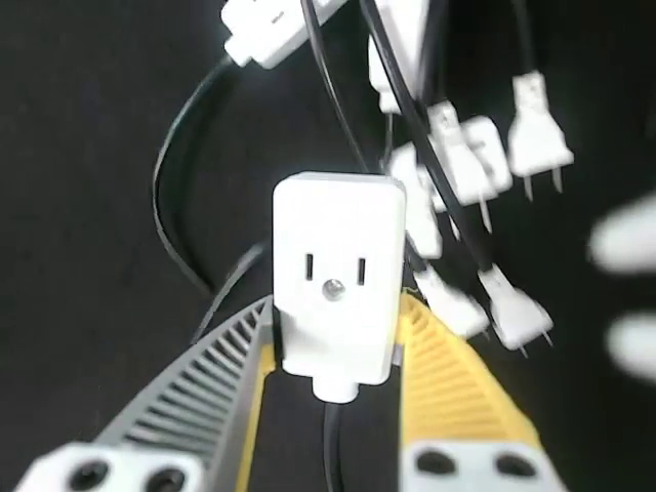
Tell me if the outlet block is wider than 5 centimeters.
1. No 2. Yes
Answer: 1
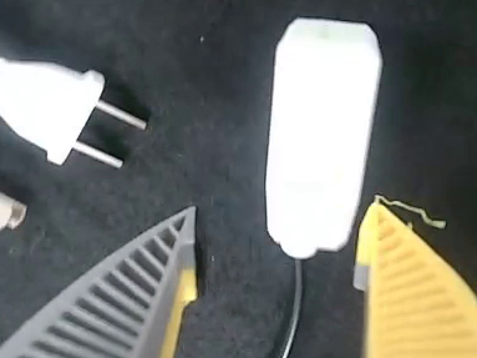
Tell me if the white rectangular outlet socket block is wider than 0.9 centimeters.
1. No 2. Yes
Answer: 2
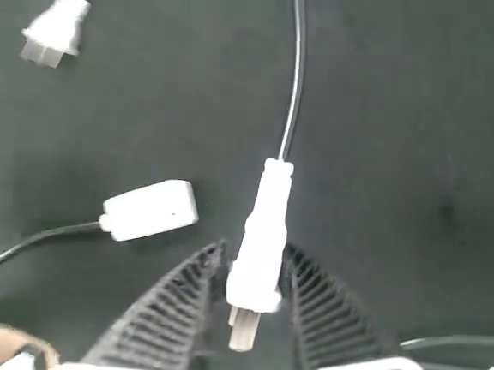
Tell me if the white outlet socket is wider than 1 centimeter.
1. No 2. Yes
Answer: 2
